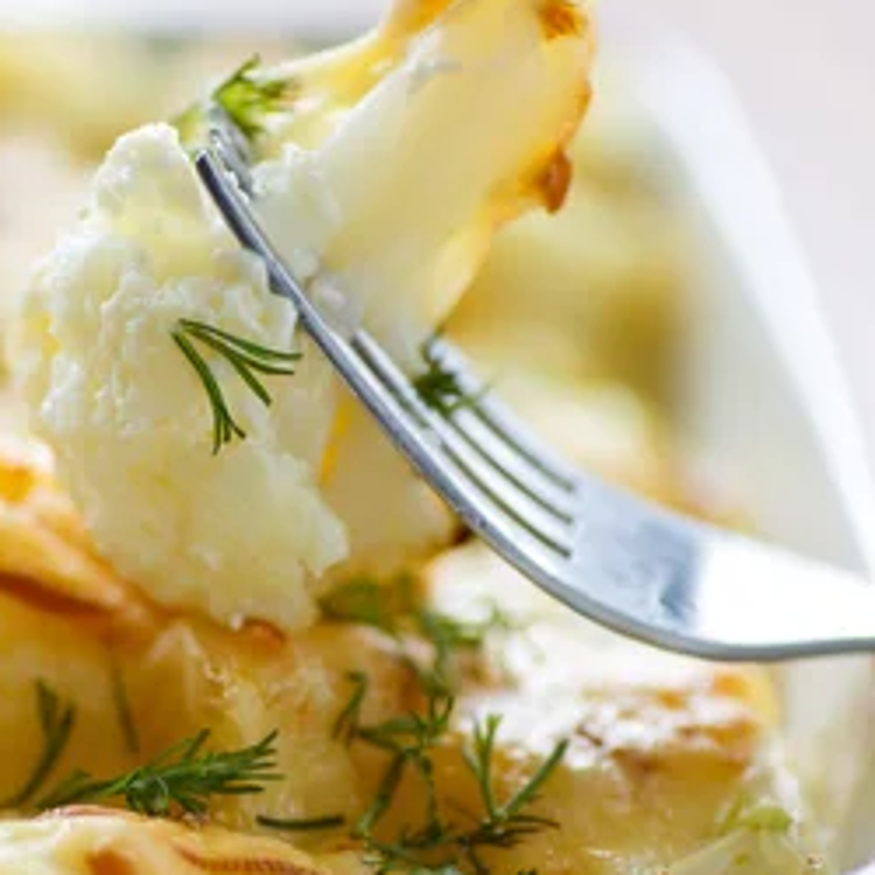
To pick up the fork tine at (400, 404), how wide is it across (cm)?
0.3 cm
